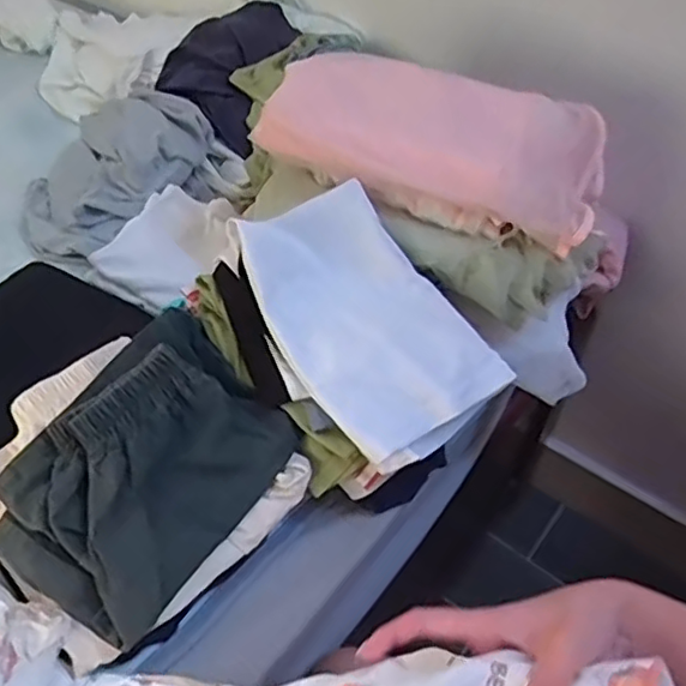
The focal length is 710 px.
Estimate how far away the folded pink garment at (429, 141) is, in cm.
68.9
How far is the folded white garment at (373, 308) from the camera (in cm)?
59.8
